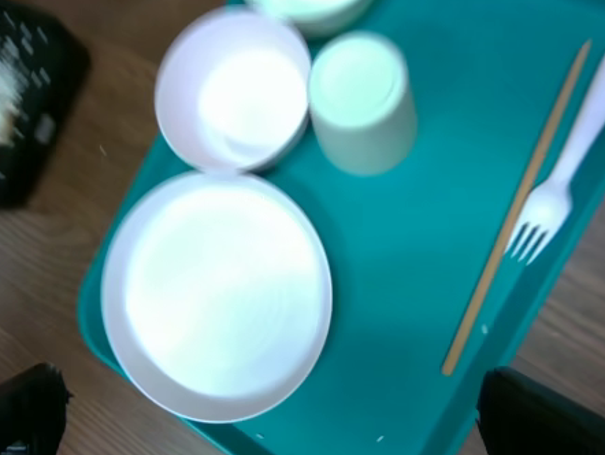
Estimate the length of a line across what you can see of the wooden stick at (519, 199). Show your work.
Actual size ≈ 24.4 cm
Edge pixels: (445, 375), (588, 40)
Size in the image = √((588 - 445)² + (375 - 40)²) = 364 px
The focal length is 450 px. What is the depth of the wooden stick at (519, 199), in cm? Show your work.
Distance = focal length · actual size / size in the image = 450 · 24.4 / 364 = 30.2 cm
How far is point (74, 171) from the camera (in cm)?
40.7
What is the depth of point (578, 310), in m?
0.285
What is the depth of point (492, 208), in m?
0.303
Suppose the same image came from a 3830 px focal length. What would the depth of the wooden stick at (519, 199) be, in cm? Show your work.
Distance = focal length · actual size / size in the image = 3830 · 24.4 / 364 = 256.7 cm
